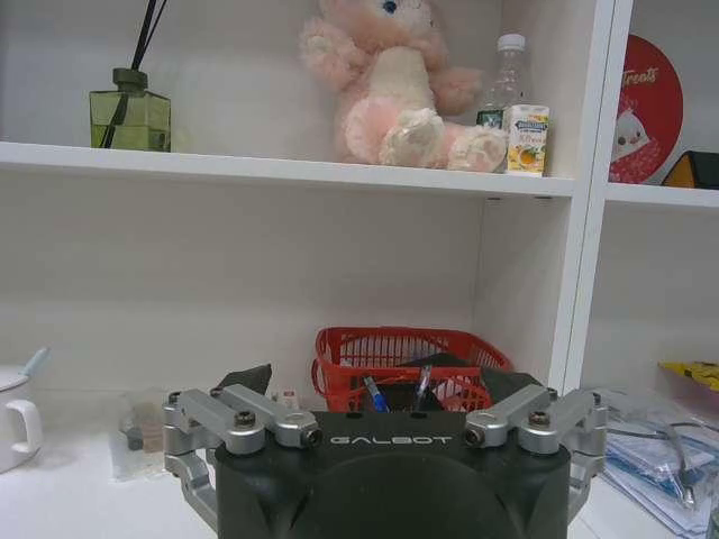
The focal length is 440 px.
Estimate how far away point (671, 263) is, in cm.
74.0
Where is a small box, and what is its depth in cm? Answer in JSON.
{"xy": [525, 122], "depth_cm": 48.0}
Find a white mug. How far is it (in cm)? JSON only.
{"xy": [20, 427], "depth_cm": 47.3}
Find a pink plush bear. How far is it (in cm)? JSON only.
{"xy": [378, 51], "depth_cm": 53.3}
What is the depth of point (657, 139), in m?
0.62
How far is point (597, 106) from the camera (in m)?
0.44
